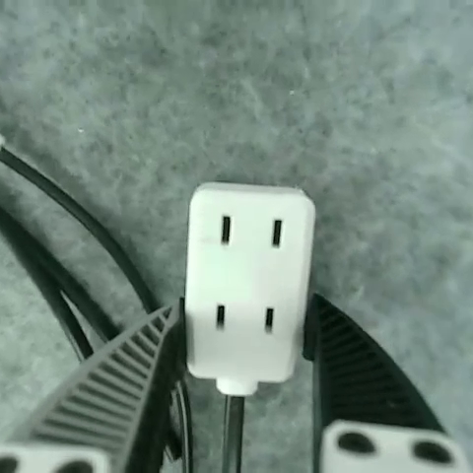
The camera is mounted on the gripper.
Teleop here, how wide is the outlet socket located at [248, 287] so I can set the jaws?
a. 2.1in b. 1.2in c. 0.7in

b

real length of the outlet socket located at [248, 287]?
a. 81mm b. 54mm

b

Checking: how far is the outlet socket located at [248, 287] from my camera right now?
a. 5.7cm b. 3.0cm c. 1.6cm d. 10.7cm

d

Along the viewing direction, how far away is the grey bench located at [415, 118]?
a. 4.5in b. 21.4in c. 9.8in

a

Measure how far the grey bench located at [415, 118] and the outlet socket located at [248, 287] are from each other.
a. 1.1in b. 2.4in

b

